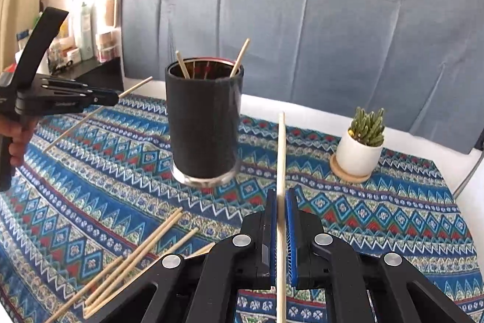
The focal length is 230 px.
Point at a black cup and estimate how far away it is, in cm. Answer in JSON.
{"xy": [202, 105], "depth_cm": 25.4}
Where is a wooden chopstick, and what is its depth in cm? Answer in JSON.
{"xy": [108, 269], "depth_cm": 17.7}
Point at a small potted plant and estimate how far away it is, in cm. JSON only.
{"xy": [359, 149], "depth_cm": 34.6}
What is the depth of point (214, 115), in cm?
27.0
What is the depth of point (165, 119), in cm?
45.5
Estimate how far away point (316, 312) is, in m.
0.189
